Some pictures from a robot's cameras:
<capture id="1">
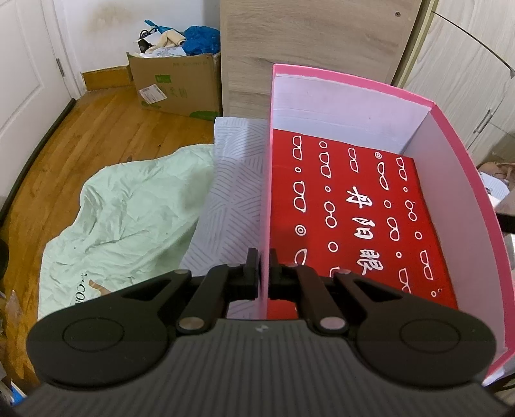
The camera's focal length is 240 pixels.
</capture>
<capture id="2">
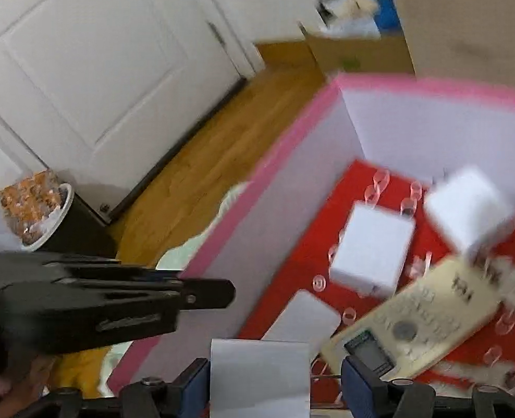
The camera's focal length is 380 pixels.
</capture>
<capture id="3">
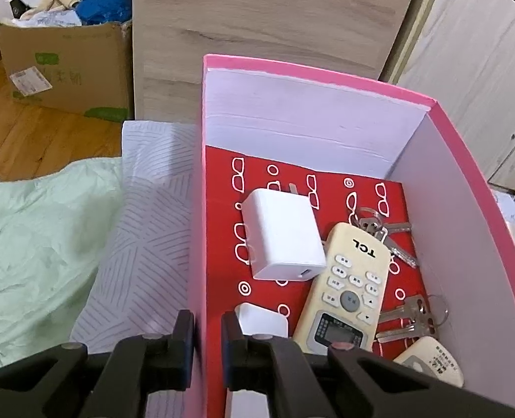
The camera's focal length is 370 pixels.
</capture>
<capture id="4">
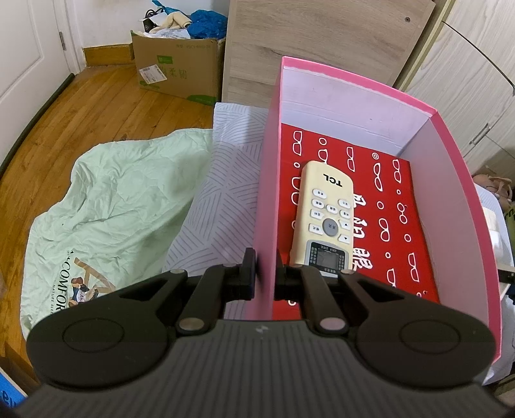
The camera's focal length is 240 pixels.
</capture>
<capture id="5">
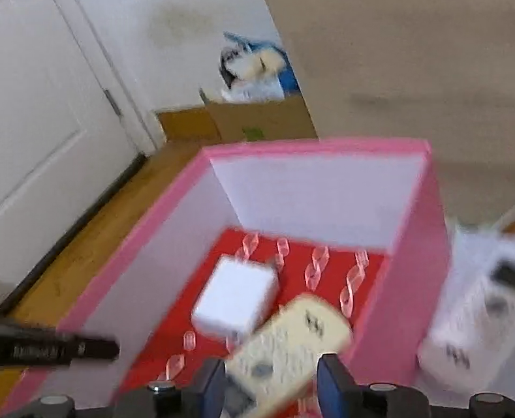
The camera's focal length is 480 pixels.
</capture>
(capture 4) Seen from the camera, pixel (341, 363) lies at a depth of 44 millimeters.
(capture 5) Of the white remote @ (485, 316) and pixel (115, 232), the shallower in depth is the white remote @ (485, 316).
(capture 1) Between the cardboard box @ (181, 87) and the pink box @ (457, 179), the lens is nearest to the pink box.
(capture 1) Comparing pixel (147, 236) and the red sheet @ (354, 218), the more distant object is pixel (147, 236).
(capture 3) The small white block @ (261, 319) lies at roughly 220 millimeters from the camera.
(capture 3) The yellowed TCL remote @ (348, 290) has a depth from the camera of 254 millimeters.
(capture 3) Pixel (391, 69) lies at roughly 612 millimeters from the camera.
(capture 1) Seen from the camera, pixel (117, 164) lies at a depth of 659 millimeters.
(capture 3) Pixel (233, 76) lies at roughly 262 millimeters from the camera.
